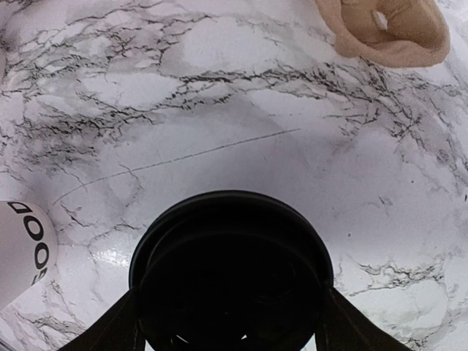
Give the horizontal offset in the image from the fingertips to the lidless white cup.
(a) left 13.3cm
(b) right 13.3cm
a
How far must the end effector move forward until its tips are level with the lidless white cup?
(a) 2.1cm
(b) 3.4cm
b
